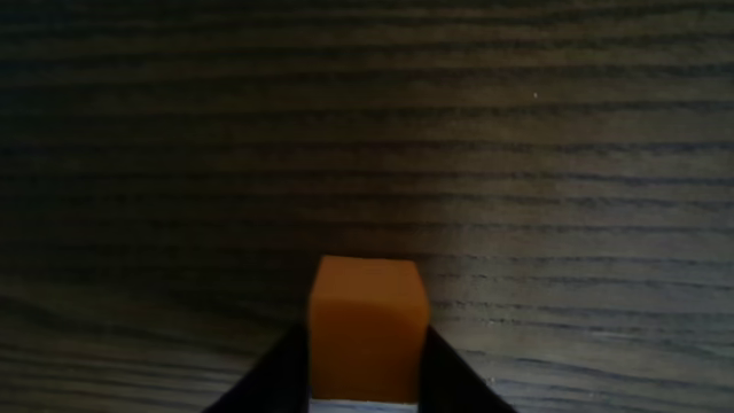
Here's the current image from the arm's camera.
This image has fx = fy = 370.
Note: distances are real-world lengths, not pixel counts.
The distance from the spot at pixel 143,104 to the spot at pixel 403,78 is 0.071 meters.
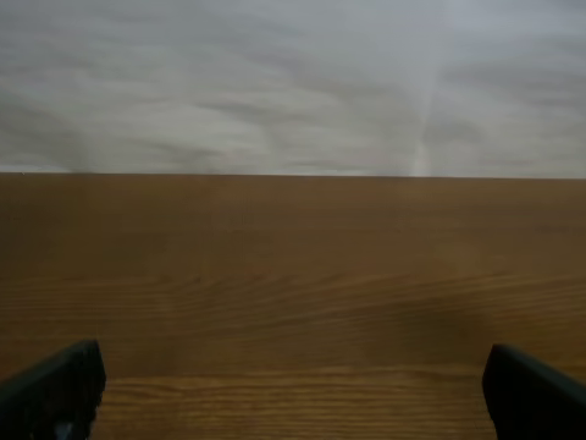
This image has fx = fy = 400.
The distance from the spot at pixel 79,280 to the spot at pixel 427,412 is 0.338 meters.
